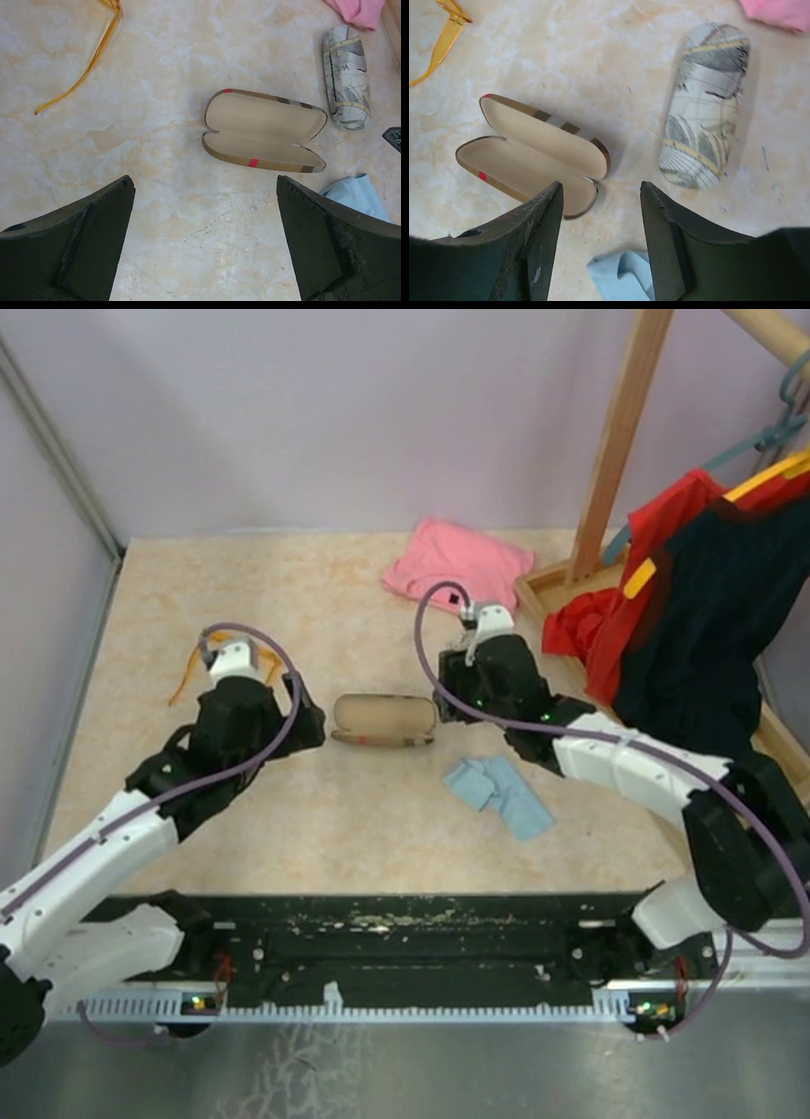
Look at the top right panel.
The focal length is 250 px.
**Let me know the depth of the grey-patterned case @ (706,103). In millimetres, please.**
214 millimetres

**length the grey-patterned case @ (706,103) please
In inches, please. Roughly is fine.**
6 inches

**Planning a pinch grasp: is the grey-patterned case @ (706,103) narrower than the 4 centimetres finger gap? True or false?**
false

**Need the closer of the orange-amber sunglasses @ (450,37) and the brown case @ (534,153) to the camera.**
the brown case

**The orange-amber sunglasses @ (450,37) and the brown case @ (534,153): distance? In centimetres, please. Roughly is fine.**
22 centimetres

